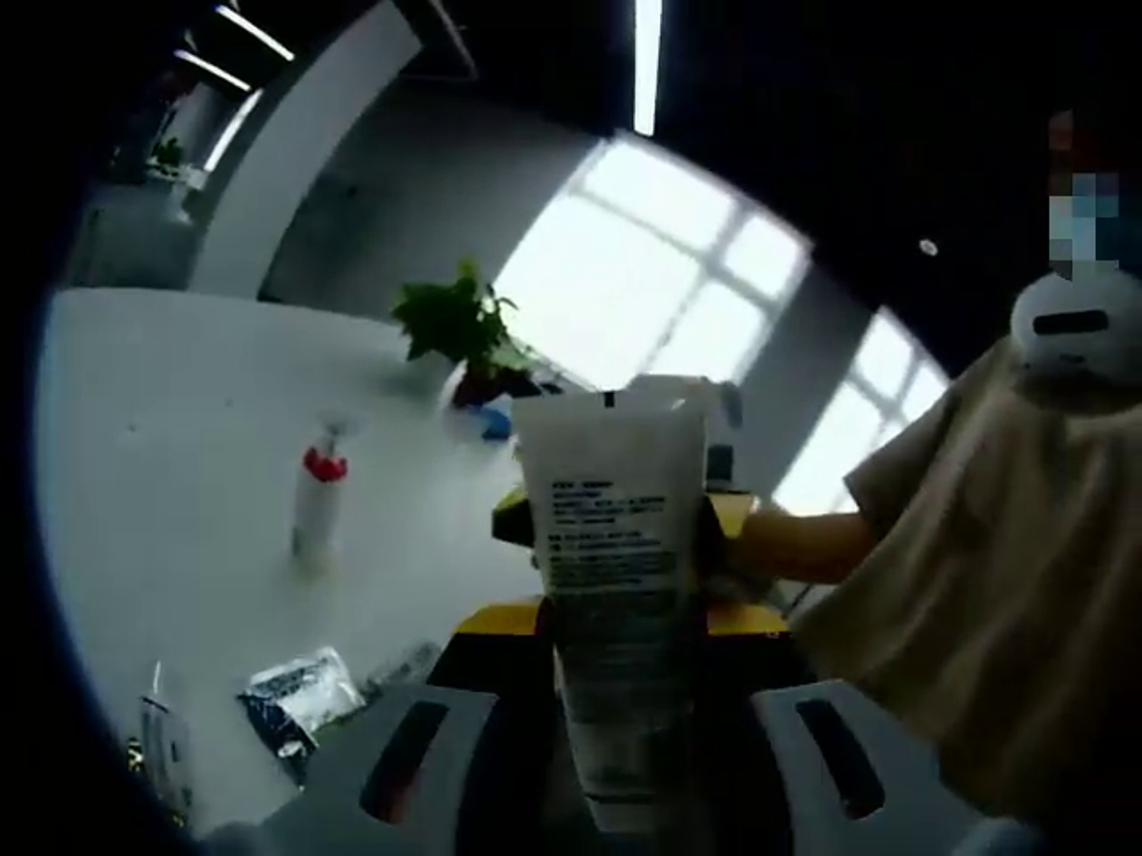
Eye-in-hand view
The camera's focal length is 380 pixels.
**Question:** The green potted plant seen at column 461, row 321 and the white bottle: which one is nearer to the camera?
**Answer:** white bottle

